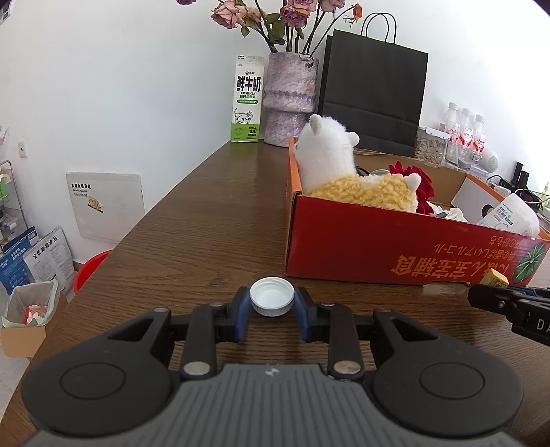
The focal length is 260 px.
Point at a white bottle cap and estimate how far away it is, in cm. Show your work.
Pixel: (272, 295)
Edge pixels: (272, 276), (272, 316)
Span in the image = 316 - 276 = 40 px
Real span ≈ 2.6 cm
Distance from the camera = focal length × real span / span in the image = 260 × 2.6 / 40 = 16.9 cm
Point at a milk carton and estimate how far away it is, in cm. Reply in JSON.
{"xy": [247, 87], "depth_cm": 56.4}
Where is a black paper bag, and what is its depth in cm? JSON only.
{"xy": [373, 81], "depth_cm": 51.7}
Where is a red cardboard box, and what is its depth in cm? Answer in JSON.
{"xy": [339, 241], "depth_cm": 17.9}
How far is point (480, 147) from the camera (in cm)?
59.1
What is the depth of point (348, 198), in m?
0.195
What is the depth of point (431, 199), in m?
0.391
